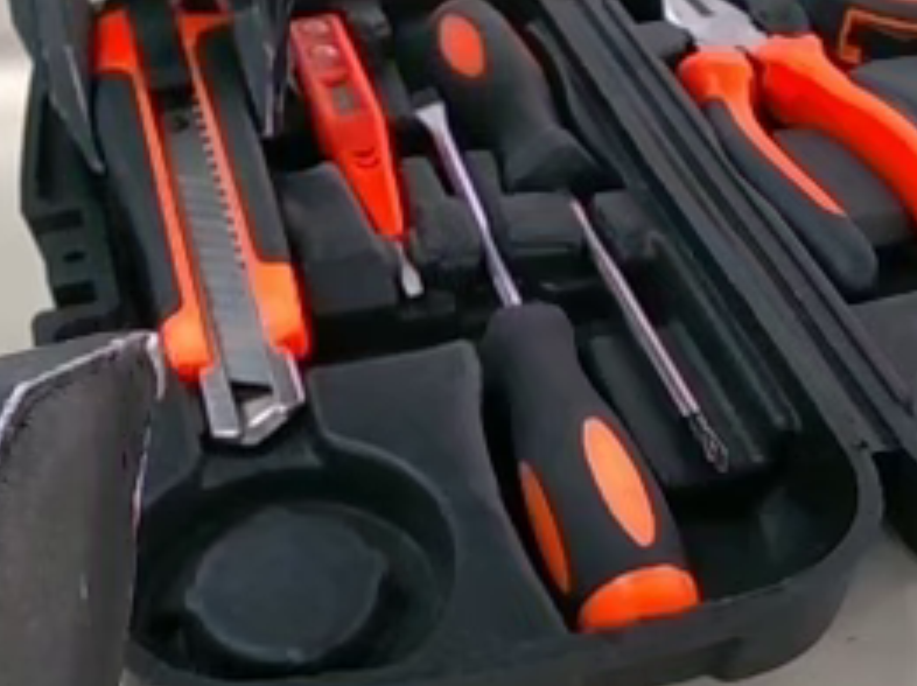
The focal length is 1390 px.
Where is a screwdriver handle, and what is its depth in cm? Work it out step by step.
Position in the image: (610, 554)
Edges: (519, 487), (631, 446)
Size in the image = √((631 − 519)² + (487 − 446)²) = 119 px
Physical size ≈ 2.2 cm
Depth = focal length × physical size / size in the image = 1390 × 2.2 / 119 = 25.7 cm
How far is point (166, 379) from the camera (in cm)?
27.3
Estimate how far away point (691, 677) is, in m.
0.232
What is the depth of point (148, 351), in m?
0.107
